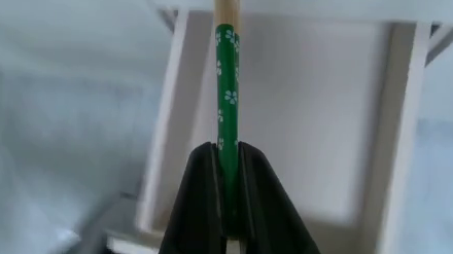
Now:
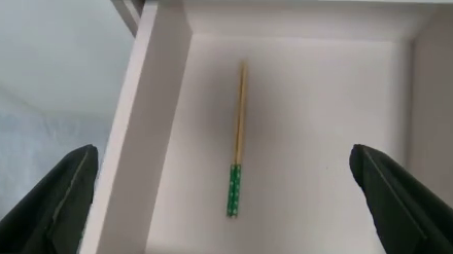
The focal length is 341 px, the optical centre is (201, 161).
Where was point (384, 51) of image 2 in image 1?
[369, 33]
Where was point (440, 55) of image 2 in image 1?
[403, 45]
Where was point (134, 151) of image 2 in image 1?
[175, 119]
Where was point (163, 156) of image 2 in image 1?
[194, 119]
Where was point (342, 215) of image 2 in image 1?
[328, 162]
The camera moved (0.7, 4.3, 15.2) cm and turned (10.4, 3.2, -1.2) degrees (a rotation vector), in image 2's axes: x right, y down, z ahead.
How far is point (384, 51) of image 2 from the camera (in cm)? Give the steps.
In image 1: (369, 33)
Lens distortion: small
Without the rotation = (369, 33) rotated by (-10.4, -3.2, 1.2) degrees = (340, 105)
Disparity in y = 105 - 51 = 54 px
Pixels from centre = 105 - 161 = -56 px
Depth = (focal length * move down - pixels from centre * move ahead) / disparity = (341 * 4.3 - (-56) * 15.2) / 54 = (1466.3 - (-851.2)) / 54 = 2317.5 / 54 = 42.9 cm
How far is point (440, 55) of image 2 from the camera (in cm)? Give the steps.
In image 1: (403, 45)
Lens distortion: small
Without the rotation = (403, 45) rotated by (-10.4, -3.2, 1.2) degrees = (372, 117)
Disparity in x = 372 - 440 = -68 px
Pixels from centre = 372 - 201 = 171 px
Depth = (focal length * move right - pixels from centre * move ahead) / disparity = (341 * 0.7 - 171 * 15.2) / (-68) = (238.7 - 2599.2) / (-68) = -2360.5 / (-68) = 34.7 cm
